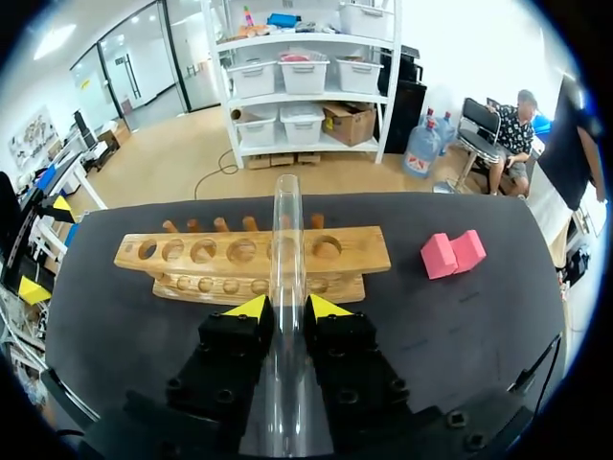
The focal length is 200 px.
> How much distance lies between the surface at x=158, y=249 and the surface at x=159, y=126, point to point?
Close to 3587 millimeters.
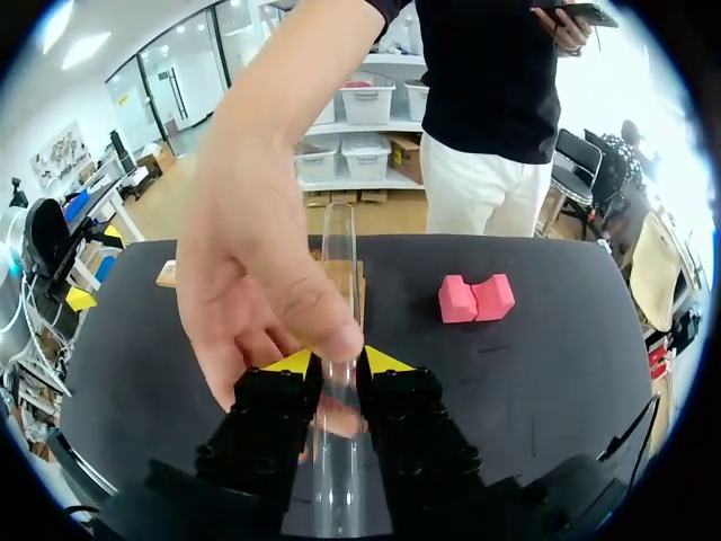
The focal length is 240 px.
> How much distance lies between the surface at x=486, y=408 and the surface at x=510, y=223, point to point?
Close to 547 millimeters.
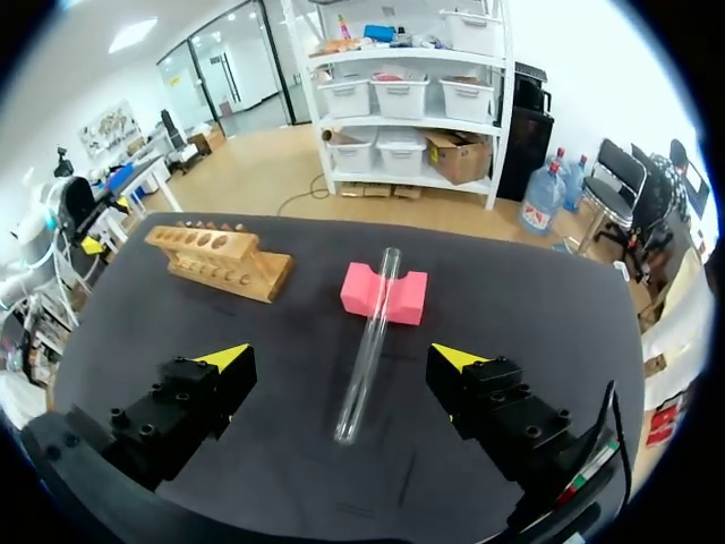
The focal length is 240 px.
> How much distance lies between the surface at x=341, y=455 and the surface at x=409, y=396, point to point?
Close to 85 millimeters.
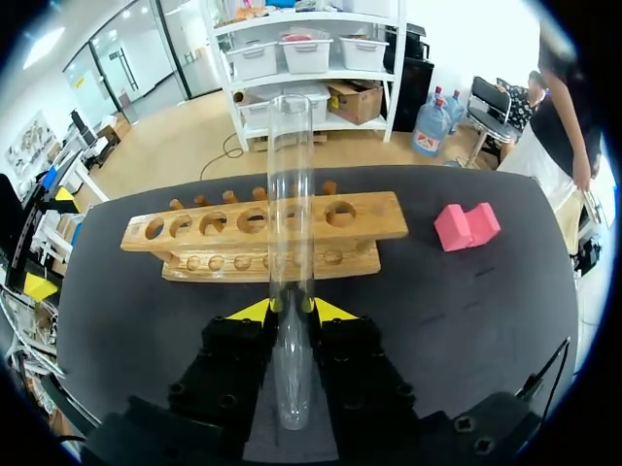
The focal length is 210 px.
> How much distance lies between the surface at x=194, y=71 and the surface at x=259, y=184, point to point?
Close to 3504 millimeters.
